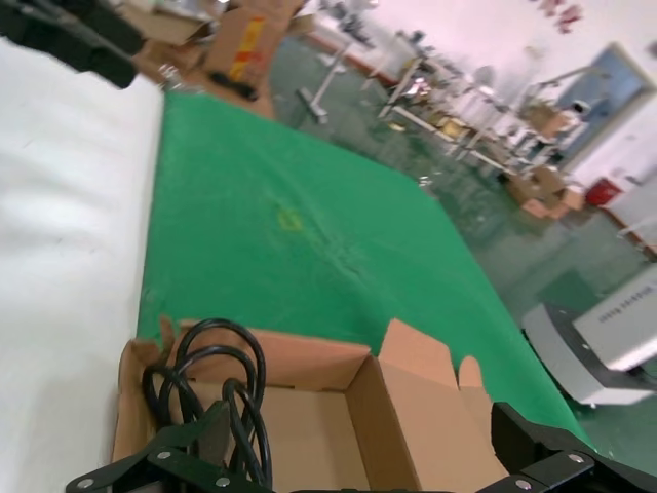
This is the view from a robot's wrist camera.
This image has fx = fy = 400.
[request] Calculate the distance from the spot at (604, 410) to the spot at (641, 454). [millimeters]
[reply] around 250 mm
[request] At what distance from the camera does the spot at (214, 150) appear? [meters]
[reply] around 0.573 m
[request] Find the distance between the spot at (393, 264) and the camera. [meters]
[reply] around 0.613 m
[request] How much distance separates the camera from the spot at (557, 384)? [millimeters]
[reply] around 1938 mm
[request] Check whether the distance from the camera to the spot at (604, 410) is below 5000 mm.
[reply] yes
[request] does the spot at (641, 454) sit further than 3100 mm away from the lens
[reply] no
